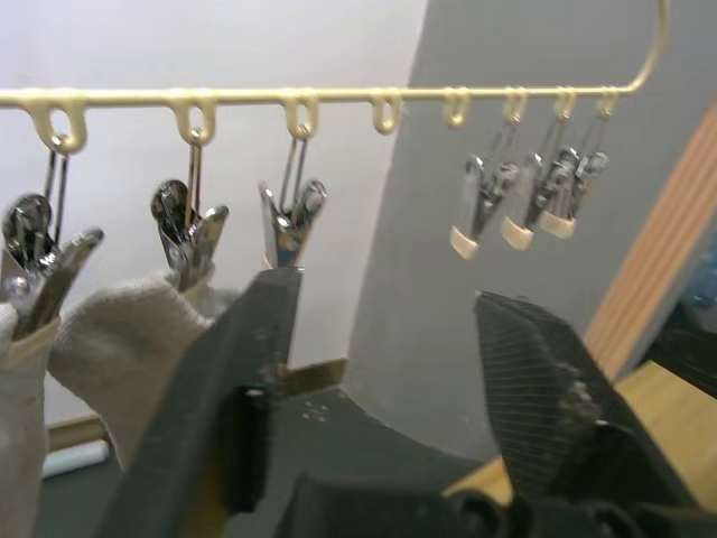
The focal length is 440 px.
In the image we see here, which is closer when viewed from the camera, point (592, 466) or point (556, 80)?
point (592, 466)

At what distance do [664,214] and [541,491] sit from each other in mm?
453

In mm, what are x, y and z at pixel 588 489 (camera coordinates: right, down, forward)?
(35, 33, 64)

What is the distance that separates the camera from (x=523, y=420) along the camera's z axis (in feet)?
0.247

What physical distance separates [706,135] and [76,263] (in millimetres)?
484

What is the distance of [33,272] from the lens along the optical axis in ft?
0.434

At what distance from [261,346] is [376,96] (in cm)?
13.4

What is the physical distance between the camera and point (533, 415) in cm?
7.3

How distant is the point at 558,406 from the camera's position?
0.224 feet

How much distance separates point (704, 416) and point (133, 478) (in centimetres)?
53.4

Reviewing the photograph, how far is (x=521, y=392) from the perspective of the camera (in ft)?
0.254

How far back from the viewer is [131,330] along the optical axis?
0.454 ft

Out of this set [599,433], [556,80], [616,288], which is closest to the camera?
[599,433]

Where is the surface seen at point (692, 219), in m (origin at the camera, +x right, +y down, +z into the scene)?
(0.319, -0.047, 0.406)

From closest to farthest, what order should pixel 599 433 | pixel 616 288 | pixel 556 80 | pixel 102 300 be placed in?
pixel 599 433
pixel 102 300
pixel 616 288
pixel 556 80

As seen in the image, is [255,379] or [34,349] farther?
[34,349]

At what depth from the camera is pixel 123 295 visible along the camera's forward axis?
134 mm

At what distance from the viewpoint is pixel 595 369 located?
74 mm

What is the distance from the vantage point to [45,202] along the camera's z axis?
0.126 meters

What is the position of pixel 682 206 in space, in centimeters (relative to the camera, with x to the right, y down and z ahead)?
(31.2, -5.9, 41.0)

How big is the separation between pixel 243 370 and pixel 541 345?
0.166ft

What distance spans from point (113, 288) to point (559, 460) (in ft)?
0.420

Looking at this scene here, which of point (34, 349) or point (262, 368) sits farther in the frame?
point (34, 349)
